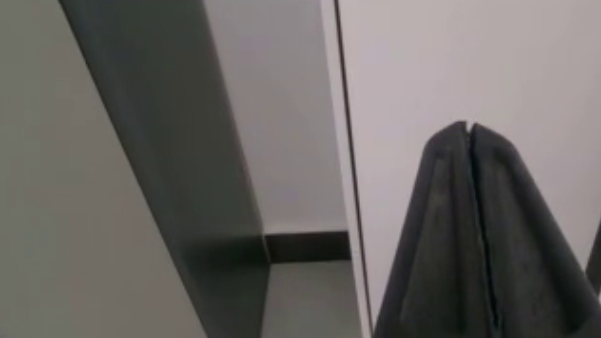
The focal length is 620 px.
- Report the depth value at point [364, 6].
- 43.6cm
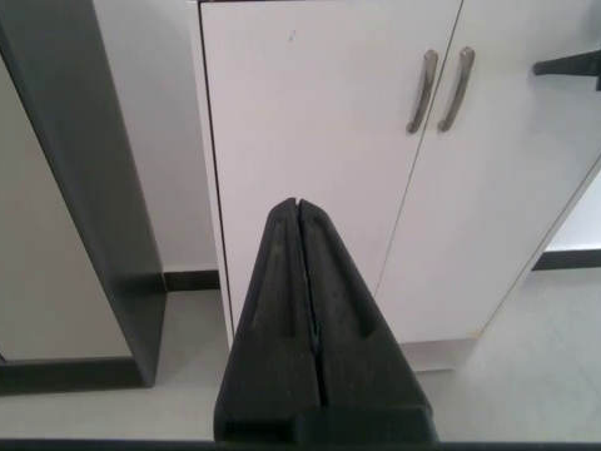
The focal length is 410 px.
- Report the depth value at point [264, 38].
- 38.0cm
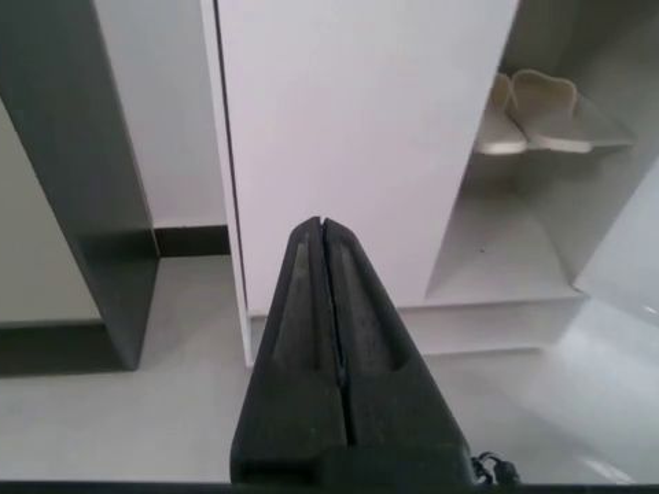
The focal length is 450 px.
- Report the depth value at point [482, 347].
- 74.4cm
